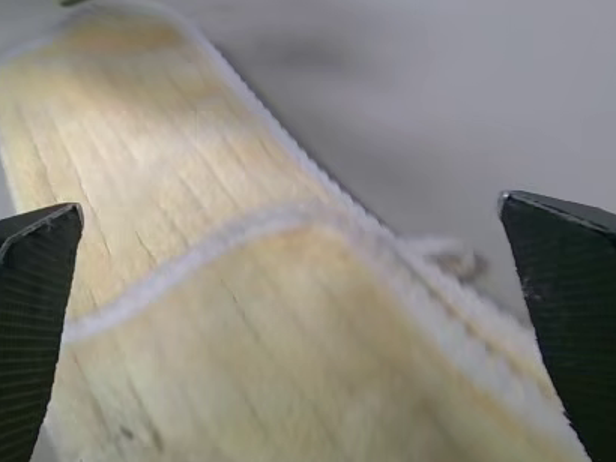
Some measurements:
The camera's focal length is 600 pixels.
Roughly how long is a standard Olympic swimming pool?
An Olympic swimming pool is 50 metres long.
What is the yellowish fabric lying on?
It is lying on a plain grey surface.
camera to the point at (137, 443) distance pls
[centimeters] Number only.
17.3
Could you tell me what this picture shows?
A slightly blurry close-up shows pale yellow, padded-looking cloth with white edging on a plain grey surface, with dark ribbed gripper fingers at both sides.
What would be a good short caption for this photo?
Yellow cloth between gripper fingers
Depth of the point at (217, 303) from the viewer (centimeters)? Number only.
19.6
